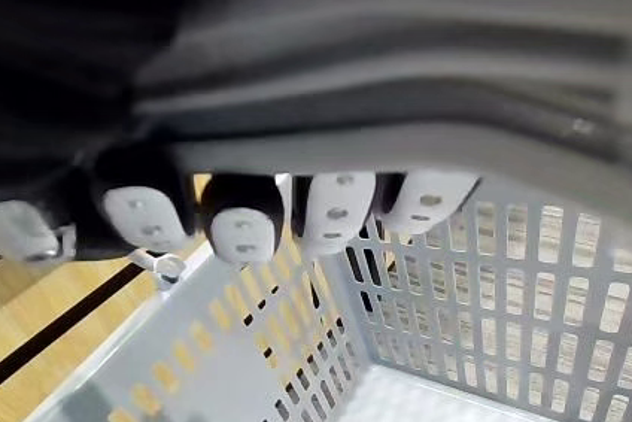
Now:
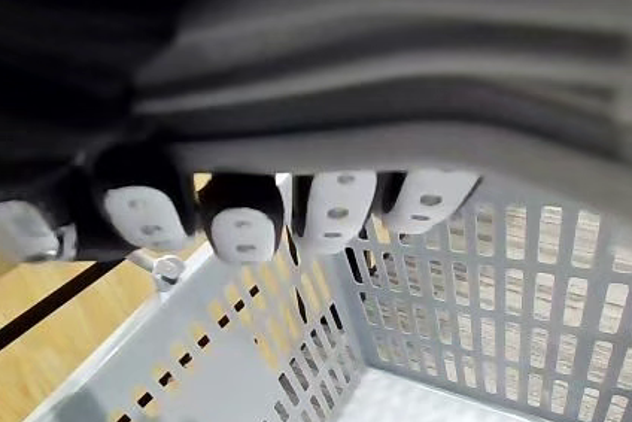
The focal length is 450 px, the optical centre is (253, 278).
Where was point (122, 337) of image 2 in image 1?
moved
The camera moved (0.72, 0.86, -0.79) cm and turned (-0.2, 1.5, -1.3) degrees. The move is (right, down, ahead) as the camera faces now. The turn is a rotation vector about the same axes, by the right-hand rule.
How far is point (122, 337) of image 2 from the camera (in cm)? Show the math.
In image 1: it moved, so can't triangulate
Depth ≈ 18.5 cm
